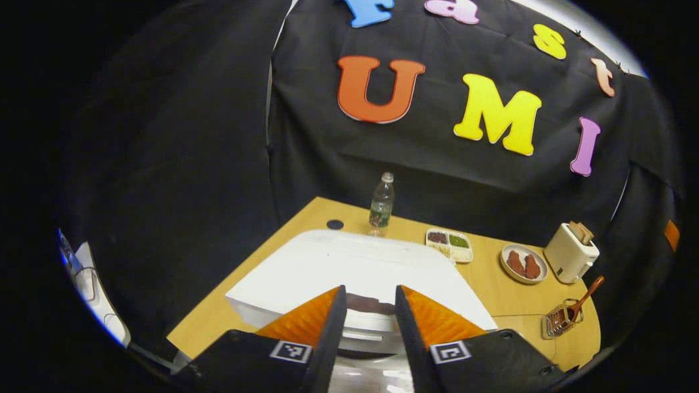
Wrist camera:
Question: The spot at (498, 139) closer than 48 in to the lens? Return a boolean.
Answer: True

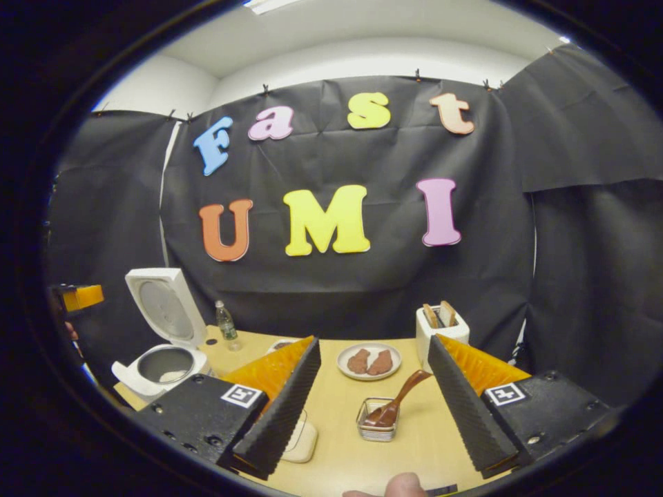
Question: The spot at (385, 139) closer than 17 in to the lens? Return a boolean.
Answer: False

